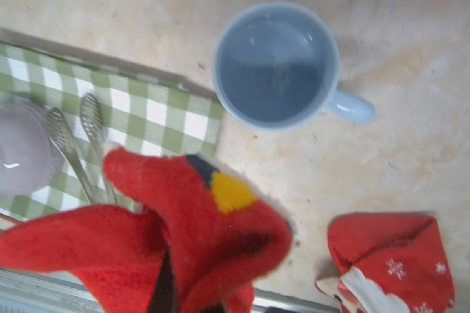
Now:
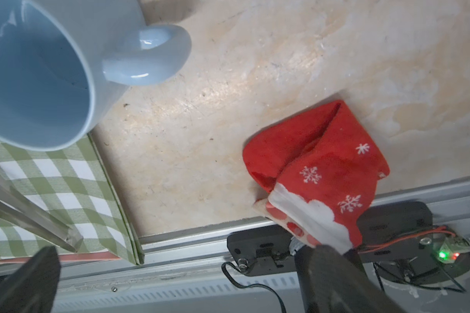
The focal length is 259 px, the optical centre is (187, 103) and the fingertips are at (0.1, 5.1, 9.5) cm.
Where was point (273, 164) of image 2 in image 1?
[357, 247]
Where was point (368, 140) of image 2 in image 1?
[446, 264]
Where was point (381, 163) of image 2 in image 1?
[451, 291]
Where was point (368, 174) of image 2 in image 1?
[442, 294]
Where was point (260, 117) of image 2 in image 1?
[358, 201]
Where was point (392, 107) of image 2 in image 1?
[467, 245]
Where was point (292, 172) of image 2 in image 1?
[377, 260]
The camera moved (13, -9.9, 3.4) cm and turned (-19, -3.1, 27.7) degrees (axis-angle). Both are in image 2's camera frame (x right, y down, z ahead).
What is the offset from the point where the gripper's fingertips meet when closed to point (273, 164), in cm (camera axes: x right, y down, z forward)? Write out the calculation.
Same point in image 1: (357, 247)
Lens distortion: small
Without the rotation = (357, 247) rotated by (19, 3.1, -27.7) degrees = (392, 64)
Shift in x = 392 - 273 = 119 px
Pixels from centre = 392 - 187 = 205 px
Depth = (focal length × move right - pixels from centre × move ahead) / shift = (259 × 13 - 205 × 3.4) / 119 = (3367 - 697) / 119 = 2670 / 119 = 22.4 cm
Right of the camera ≈ 7.4 cm
Down from the camera ≈ 4.9 cm
From the fingertips = (right, down, depth) - fingertips = (7.4, 4.9, 22.4) - (0.1, 5.1, 9.5) = (7.3, -0.2, 12.9) cm
Between the fingers? no
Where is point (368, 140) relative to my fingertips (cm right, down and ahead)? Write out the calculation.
Same point in image 1: (446, 264)
Lens distortion: small
Without the rotation = (446, 264) rotated by (19, 3.1, -27.7) degrees = (483, 37)
Shift in x = 483 - 368 = 115 px
Pixels from centre = 483 - 187 = 296 px
Depth = (focal length × move right - pixels from centre × move ahead) / shift = (259 × 13 - 296 × 3.4) / 115 = (3367 - 1006.4) / 115 = 2360.6 / 115 = 20.5 cm
Right of the camera ≈ 14.4 cm
Down from the camera ≈ 2.7 cm
From the fingertips = (right, down, depth) - fingertips = (14.4, 2.7, 20.5) - (0.1, 5.1, 9.5) = (14.3, -2.4, 11.0) cm
Between the fingers? no
